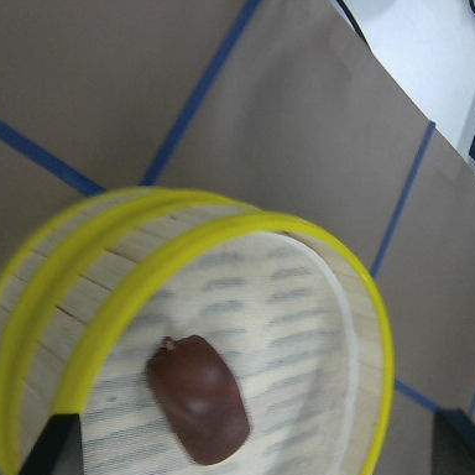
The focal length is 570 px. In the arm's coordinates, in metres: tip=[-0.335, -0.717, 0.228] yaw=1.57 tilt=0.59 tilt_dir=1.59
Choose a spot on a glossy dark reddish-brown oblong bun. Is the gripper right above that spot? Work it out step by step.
Glossy dark reddish-brown oblong bun: at (193, 384)
Going straight down, the gripper lands at: (110, 339)
Error right in the picture ≈ 0.048 m
Error up in the picture ≈ -0.034 m
Picture right, in the arm's axes = (cos(yaw), sin(yaw)) = (cos(1.57), sin(1.57)) = (0.001, 1.000)
Picture up, in the arm's axes = (-sin(yaw), cos(yaw)) = (-1.000, 0.001)
Move = error right × picture right + error up × picture up = 0.048 × (0.001, 1.000) + (-0.034) × (-1.000, 0.001) = (0.034, 0.048) m
New position = tip + move = (-0.335, -0.717) + (0.034, 0.048) = (-0.301, -0.669) m
Length of the move = √(0.034² + 0.048²) = 0.059 m
Lined up (within 0.02 m)? 0.059 ≥ 0.02, so no
